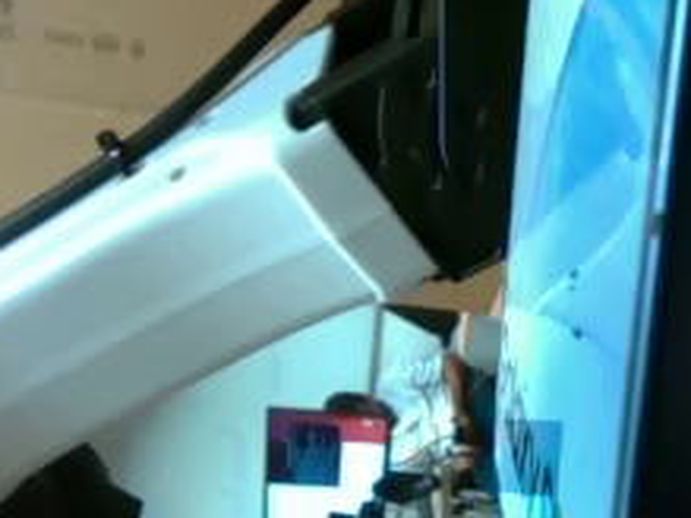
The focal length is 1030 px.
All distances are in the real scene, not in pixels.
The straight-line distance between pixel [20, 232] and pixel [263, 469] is 3.446 metres.
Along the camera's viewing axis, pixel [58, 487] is 0.374 metres out.
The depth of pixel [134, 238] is 0.272 metres.
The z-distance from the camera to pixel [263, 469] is 3.675 metres.
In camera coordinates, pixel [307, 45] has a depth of 0.269 metres.
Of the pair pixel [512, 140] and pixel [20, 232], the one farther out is pixel [20, 232].
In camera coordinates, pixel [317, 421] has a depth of 3.419 metres.
